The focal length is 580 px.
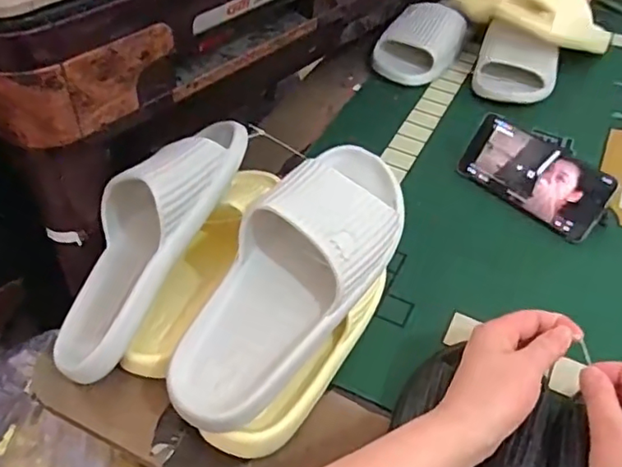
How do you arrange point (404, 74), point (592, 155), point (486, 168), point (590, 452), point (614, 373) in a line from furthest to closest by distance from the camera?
point (404, 74) → point (592, 155) → point (486, 168) → point (614, 373) → point (590, 452)

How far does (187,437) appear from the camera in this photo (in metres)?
0.450

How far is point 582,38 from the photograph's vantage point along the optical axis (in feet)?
2.774

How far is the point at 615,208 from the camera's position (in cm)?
66.4

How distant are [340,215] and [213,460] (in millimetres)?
210

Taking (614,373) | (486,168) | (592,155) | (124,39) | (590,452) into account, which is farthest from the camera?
(592,155)

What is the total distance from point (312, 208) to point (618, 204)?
1.380ft

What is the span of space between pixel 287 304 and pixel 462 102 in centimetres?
48.5

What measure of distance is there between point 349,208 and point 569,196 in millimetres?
295

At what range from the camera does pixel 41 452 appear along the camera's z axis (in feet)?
1.778

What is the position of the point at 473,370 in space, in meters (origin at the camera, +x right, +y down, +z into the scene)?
(0.112, 0.095, 0.399)

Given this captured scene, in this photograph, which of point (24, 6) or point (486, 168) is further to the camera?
point (486, 168)

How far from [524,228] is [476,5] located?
404 mm

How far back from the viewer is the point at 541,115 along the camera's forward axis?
0.794 meters

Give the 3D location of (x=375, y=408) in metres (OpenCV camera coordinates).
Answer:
(0.053, 0.144, 0.478)

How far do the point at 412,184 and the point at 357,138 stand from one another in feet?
0.357

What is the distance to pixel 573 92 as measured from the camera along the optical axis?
0.835 m

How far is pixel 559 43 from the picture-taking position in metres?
0.841

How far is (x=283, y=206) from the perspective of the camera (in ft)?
1.435

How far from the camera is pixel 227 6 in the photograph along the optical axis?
53.6 cm

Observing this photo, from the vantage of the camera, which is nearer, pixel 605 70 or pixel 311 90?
pixel 311 90

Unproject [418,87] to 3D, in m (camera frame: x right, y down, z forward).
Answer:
(0.155, -0.210, 0.832)

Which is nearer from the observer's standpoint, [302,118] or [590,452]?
[590,452]
